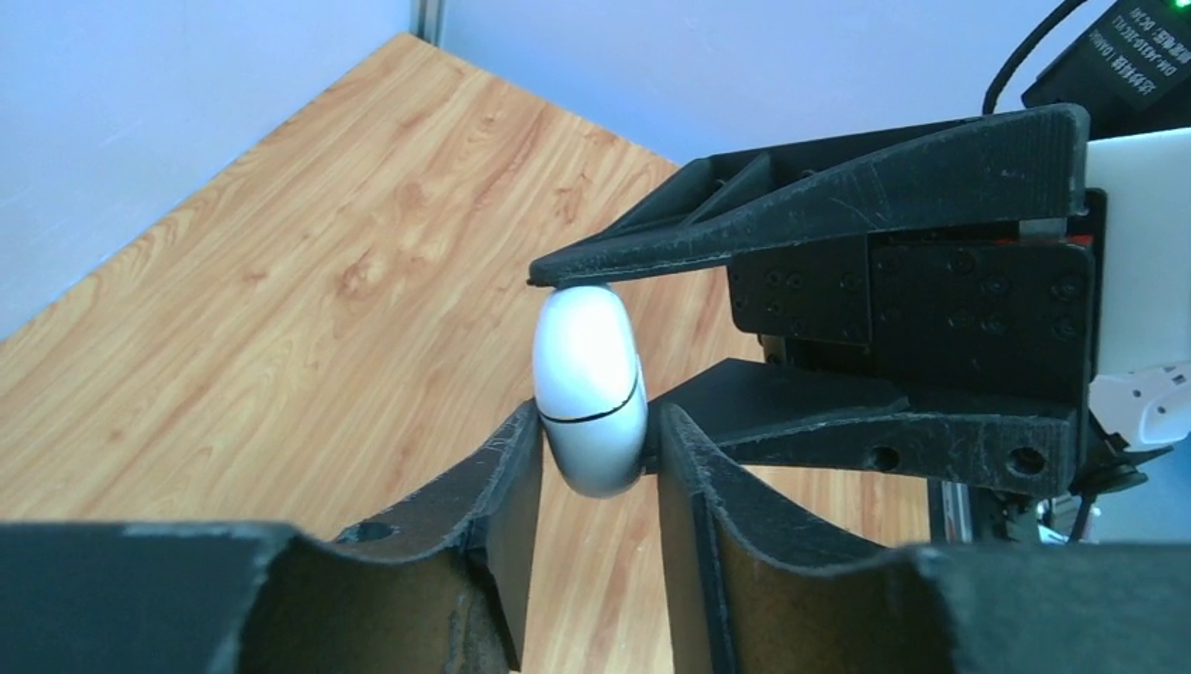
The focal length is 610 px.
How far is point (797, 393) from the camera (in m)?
0.18
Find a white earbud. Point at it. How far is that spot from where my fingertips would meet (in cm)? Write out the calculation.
Where the fingertips would meet: at (600, 414), depth ≈ 14.9 cm
White earbud: at (589, 379), depth ≈ 12.4 cm
Ahead = object depth - fingertip depth = 12.4 - 14.9 = -2.5 cm
Right of the fingertips ≈ -0.2 cm
Down from the fingertips ≈ -1.0 cm
Straight-line distance = sqrt(ahead^2 + right^2 + down^2) = sqrt((-2.5)^2 + (-0.2)^2 + (-1.0)^2) = 2.7 cm
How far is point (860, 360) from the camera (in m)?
0.18
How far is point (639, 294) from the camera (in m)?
0.60
